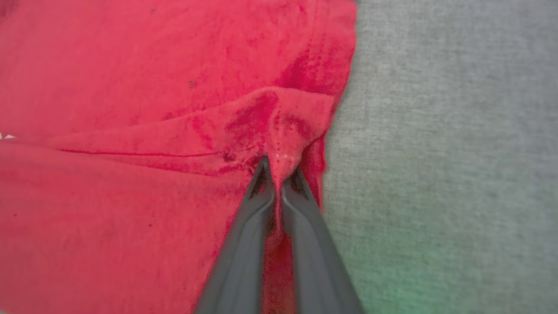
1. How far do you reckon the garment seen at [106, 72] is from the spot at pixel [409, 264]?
6.5 inches
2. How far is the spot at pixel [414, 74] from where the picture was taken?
4.0 inches
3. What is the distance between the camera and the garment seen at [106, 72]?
4.9 inches
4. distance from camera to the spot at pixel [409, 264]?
3.3 inches
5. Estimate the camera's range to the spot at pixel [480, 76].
3.8 inches
